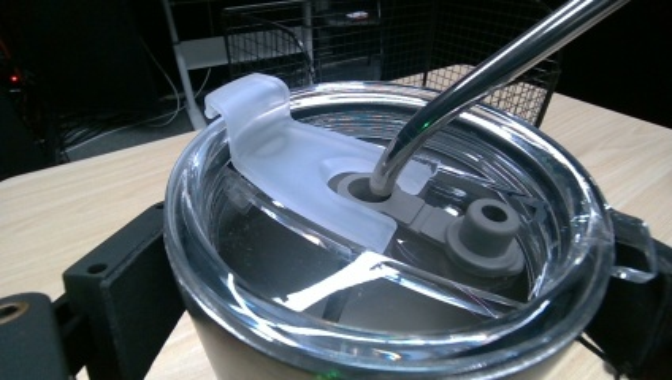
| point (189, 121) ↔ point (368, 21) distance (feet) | 4.1 |
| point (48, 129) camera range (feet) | 5.2 |
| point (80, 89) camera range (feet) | 5.5 |
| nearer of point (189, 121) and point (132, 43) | point (132, 43) |
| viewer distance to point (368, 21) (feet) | 7.0 |
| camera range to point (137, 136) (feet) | 5.8 |
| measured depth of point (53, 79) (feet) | 5.4 |
